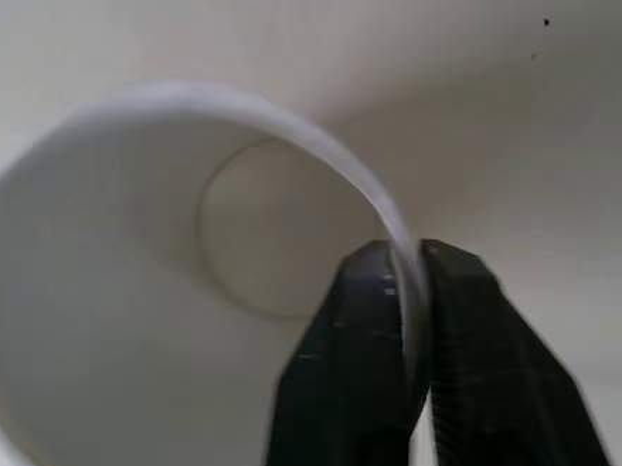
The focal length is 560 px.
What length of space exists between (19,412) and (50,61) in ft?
0.406

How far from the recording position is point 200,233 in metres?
0.160

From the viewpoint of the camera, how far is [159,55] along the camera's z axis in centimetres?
16.3

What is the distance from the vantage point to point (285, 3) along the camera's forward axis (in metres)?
0.155

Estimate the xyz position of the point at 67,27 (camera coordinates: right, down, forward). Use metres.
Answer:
(-0.073, -0.062, 0.171)

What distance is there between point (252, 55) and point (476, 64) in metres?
0.061

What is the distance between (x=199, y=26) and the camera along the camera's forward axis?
0.160 meters

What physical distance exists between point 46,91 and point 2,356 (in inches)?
4.42

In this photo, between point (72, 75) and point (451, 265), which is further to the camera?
point (72, 75)

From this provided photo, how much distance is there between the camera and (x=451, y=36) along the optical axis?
0.145 meters

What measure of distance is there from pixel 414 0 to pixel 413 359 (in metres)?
0.108

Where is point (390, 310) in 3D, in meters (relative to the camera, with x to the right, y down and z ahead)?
(0.010, 0.010, 0.071)

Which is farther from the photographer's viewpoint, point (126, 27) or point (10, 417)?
point (126, 27)

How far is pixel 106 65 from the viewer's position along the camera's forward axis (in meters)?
0.167

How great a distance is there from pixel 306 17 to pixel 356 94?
0.085 ft

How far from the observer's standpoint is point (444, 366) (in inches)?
2.71

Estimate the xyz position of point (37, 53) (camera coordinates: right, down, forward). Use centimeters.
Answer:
(-8.3, -5.5, 17.4)

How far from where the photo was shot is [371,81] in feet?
0.492

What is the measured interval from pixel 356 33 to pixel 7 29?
0.110 metres

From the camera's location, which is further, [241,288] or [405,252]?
[241,288]

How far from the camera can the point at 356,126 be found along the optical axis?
0.150 meters
